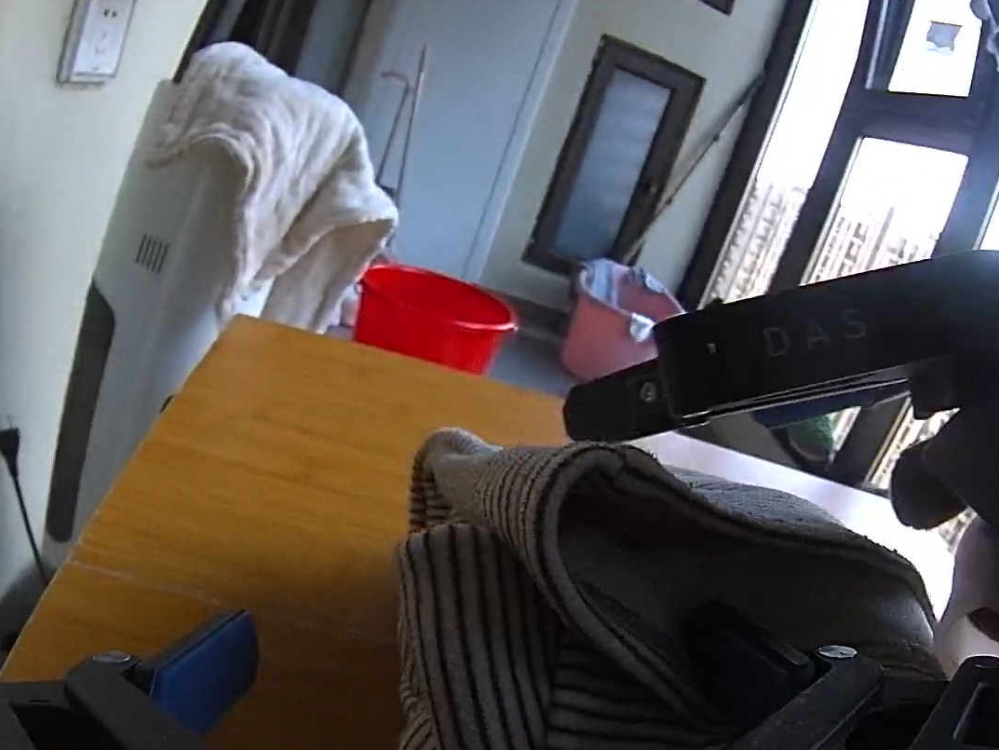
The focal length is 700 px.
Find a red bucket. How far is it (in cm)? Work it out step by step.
Position in the image: (426, 326)
Opposite edges: (361, 298), (509, 338)
Span in pixels = sqrt((509 - 361)^2 + (338 - 298)^2) = 153 px
Physical span ≈ 29.2 cm
Depth = focal length * physical span / span in pixels = 700 * 29.2 / 153 = 133.6 cm
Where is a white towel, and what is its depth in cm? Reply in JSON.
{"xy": [313, 217], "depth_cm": 46.2}
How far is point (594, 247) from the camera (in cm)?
264.5
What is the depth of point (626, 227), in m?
2.599
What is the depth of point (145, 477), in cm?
25.9
